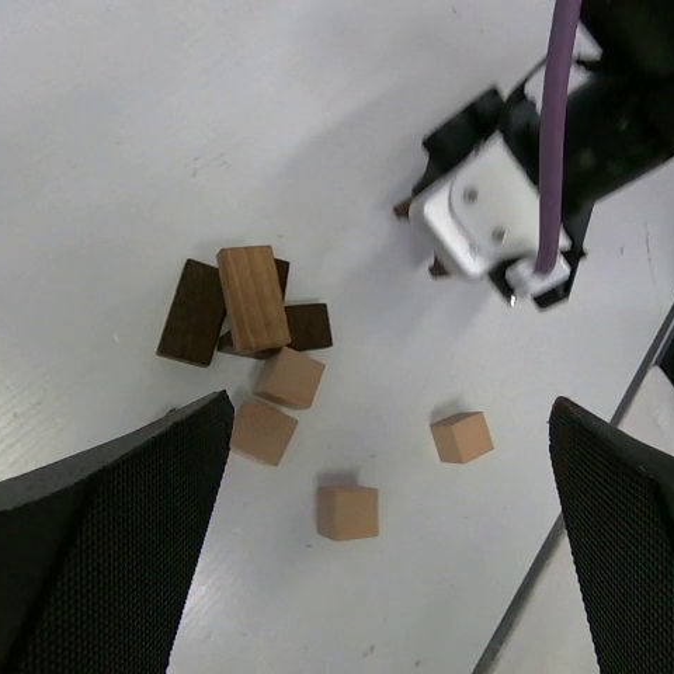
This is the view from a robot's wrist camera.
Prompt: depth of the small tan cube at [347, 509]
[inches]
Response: approximately 13.3 in

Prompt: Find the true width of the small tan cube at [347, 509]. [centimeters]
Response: approximately 3.8 cm

